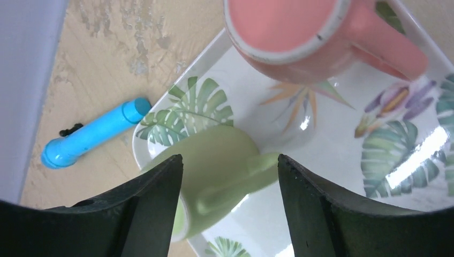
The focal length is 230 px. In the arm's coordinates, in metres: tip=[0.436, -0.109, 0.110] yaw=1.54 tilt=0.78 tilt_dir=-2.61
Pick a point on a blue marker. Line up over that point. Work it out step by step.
Blue marker: pixel (65, 148)
Spot straight below the gripper: (271, 144)
Gap right in the image ~ -0.301 m
Gap up in the image ~ -0.032 m
Image right, in the arm's axes = (cos(yaw), sin(yaw)) = (cos(1.54), sin(1.54)) = (0.031, 1.000)
Image up, in the arm's axes = (-sin(yaw), cos(yaw)) = (-1.000, 0.031)
Move = gap right * image right + gap up * image up = -0.301 * (0.031, 1.000) + (-0.032) * (-1.000, 0.031) = (0.023, -0.302) m
Goal = tip + move = (0.436, -0.109) + (0.023, -0.302) = (0.459, -0.411) m
Length of the move = sqrt(0.023**2 + (-0.302)**2) = 0.303 m
Lined up before the move (within 0.02 m)? 0.303 >= 0.02, so no
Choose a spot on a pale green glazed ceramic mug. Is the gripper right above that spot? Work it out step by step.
Pale green glazed ceramic mug: pixel (227, 171)
Spot straight below the gripper: (271, 144)
Gap right in the image ~ -0.015 m
Gap up in the image ~ -0.010 m
Image right, in the arm's axes = (cos(yaw), sin(yaw)) = (cos(1.54), sin(1.54)) = (0.031, 1.000)
Image up, in the arm's axes = (-sin(yaw), cos(yaw)) = (-1.000, 0.031)
Move = gap right * image right + gap up * image up = -0.015 * (0.031, 1.000) + (-0.010) * (-1.000, 0.031) = (0.010, -0.015) m
Goal = tip + move = (0.436, -0.109) + (0.010, -0.015) = (0.446, -0.124) m
Length of the move = sqrt(0.010**2 + (-0.015)**2) = 0.018 m
Lined up (within 0.02 m)? 0.018 < 0.02, so yes
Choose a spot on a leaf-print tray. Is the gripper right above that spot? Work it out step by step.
Leaf-print tray: pixel (364, 128)
Spot straight below the gripper: (271, 144)
Gap right in the image ~ 0.077 m
Gap up in the image ~ 0.021 m
Image right, in the arm's axes = (cos(yaw), sin(yaw)) = (cos(1.54), sin(1.54)) = (0.031, 1.000)
Image up, in the arm's axes = (-sin(yaw), cos(yaw)) = (-1.000, 0.031)
Move = gap right * image right + gap up * image up = 0.077 * (0.031, 1.000) + 0.021 * (-1.000, 0.031) = (-0.019, 0.078) m
Goal = tip + move = (0.436, -0.109) + (-0.019, 0.078) = (0.417, -0.031) m
Length of the move = sqrt((-0.019)**2 + 0.078**2) = 0.080 m
Lined up (within 0.02 m)? 0.080 >= 0.02, so no
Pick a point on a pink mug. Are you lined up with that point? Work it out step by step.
Pink mug: pixel (300, 38)
Spot straight below the gripper: (271, 144)
Gap right in the image ~ 0.045 m
Gap up in the image ~ 0.073 m
Image right, in the arm's axes = (cos(yaw), sin(yaw)) = (cos(1.54), sin(1.54)) = (0.031, 1.000)
Image up, in the arm's axes = (-sin(yaw), cos(yaw)) = (-1.000, 0.031)
Move = gap right * image right + gap up * image up = 0.045 * (0.031, 1.000) + 0.073 * (-1.000, 0.031) = (-0.072, 0.047) m
Goal = tip + move = (0.436, -0.109) + (-0.072, 0.047) = (0.364, -0.062) m
Length of the move = sqrt((-0.072)**2 + 0.047**2) = 0.086 m
Lined up (within 0.02 m)? 0.086 >= 0.02, so no
